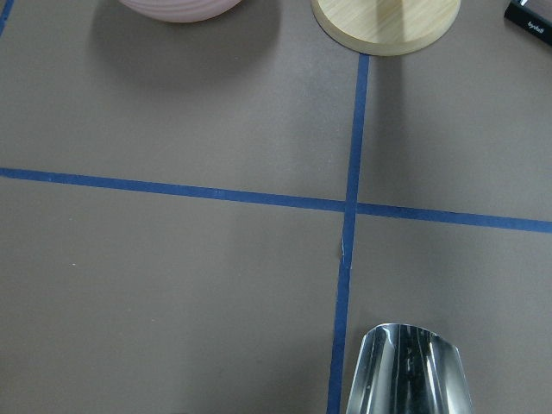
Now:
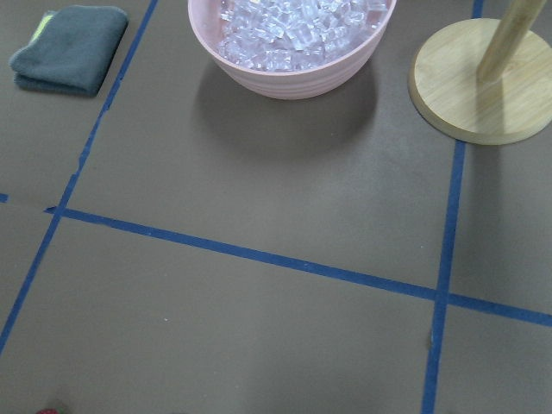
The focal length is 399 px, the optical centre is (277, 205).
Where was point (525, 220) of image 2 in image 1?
[427, 126]
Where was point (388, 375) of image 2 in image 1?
[303, 288]
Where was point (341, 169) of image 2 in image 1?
[246, 93]
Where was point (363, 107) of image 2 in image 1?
[266, 27]
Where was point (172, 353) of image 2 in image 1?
[85, 295]
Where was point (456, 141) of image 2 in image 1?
[360, 54]
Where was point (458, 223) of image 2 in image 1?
[364, 135]
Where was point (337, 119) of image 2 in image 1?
[240, 42]
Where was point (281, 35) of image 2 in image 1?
out of view
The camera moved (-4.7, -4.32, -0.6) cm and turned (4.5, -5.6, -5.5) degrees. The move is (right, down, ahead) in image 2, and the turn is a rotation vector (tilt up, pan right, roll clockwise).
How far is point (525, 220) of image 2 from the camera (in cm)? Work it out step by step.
In image 1: (427, 126)
Lens distortion: small
With the camera's turn undone = (427, 126) rotated by (-4.5, 5.6, 5.5) degrees = (477, 172)
Shift in x = 477 - 525 = -48 px
Pixels from centre = 477 - 277 = 200 px
Depth = (focal length * move right - pixels from centre * move ahead) / shift = (399 * (-4.7) - 200 * (-0.6)) / (-48) = (-1875.3 - (-120)) / (-48) = -1755.3 / (-48) = 36.6 cm
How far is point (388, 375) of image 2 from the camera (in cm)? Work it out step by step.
In image 1: (303, 288)
Lens distortion: small
With the camera's turn undone = (303, 288) rotated by (-4.5, 5.6, 5.5) degrees = (334, 326)
Shift in x = 334 - 388 = -54 px
Pixels from centre = 334 - 277 = 57 px
Depth = (focal length * move right - pixels from centre * move ahead) / shift = (399 * (-4.7) - 57 * (-0.6)) / (-54) = (-1875.3 - (-34.2)) / (-54) = -1841.1 / (-54) = 34.1 cm
